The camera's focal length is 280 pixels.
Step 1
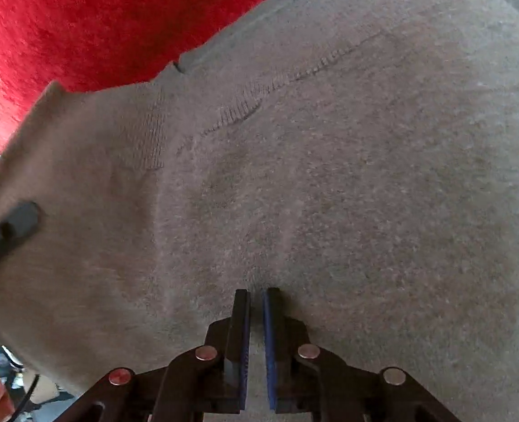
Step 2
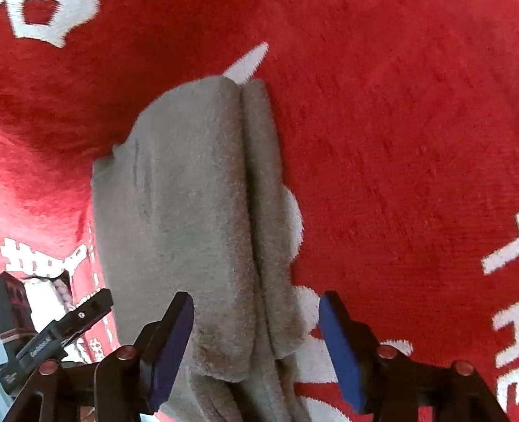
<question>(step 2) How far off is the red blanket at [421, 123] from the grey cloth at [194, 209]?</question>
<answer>5.3in</answer>
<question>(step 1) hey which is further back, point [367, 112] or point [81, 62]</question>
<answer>Point [81, 62]</answer>
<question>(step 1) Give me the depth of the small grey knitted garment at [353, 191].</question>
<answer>5.0in</answer>
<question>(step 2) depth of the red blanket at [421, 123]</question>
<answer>4.5in</answer>
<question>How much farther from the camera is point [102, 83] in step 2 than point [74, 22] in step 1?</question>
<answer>2.5in</answer>
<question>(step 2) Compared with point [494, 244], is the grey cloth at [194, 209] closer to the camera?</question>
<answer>No</answer>
